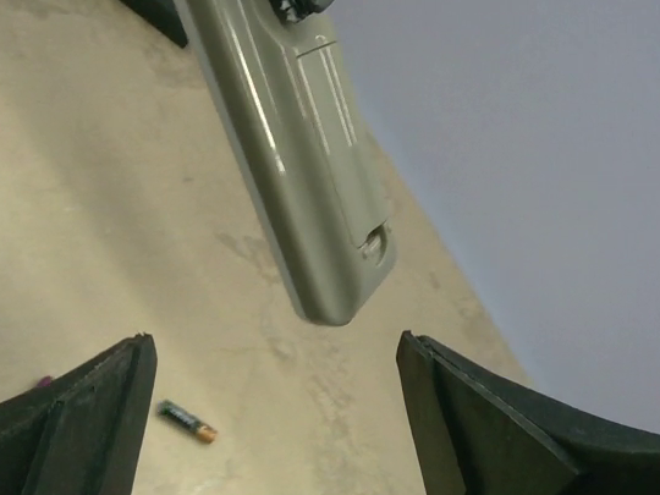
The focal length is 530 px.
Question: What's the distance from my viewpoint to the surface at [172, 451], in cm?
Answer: Estimated at 33.4 centimeters.

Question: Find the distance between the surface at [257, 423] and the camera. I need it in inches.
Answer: 15.4 inches, roughly.

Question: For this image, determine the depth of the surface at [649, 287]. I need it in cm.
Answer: The surface at [649, 287] sits about 64.8 centimeters away.

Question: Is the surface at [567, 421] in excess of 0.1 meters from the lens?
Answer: Nope.

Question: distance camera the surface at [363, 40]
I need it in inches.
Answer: 27.7 inches from the camera.

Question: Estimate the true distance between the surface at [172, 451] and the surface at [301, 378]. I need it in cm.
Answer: About 13.3 centimeters apart.

